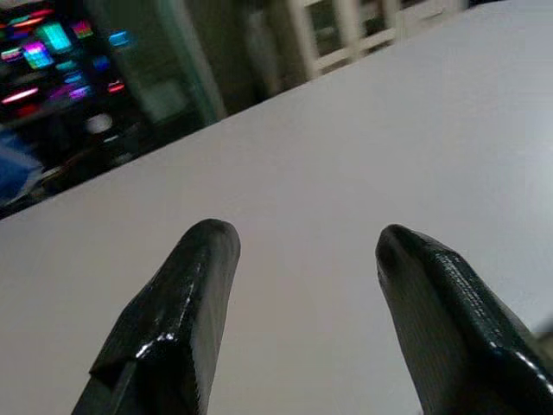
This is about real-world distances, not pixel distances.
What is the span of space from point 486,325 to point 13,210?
3.503ft

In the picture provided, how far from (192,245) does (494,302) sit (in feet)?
0.204

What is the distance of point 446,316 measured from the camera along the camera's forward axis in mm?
65

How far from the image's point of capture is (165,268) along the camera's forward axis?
7.4 centimetres

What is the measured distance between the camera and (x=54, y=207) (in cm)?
81.9

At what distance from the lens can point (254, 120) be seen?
826mm

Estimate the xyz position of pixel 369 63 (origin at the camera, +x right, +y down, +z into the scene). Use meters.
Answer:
(0.228, -0.363, 0.891)

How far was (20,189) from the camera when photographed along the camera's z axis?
85.2 centimetres

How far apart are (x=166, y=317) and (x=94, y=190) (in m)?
0.869

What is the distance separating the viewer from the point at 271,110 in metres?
0.846

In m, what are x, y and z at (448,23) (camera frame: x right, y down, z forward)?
(0.441, -0.480, 0.918)

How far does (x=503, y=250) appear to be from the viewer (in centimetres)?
22.8

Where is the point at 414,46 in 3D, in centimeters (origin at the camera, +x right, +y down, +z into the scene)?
(34.1, -40.7, 88.9)

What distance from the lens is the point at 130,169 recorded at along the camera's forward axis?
84.1 centimetres

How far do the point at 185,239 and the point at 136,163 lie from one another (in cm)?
83.8

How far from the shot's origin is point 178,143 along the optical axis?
2.807ft

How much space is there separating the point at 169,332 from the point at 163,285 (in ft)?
0.036
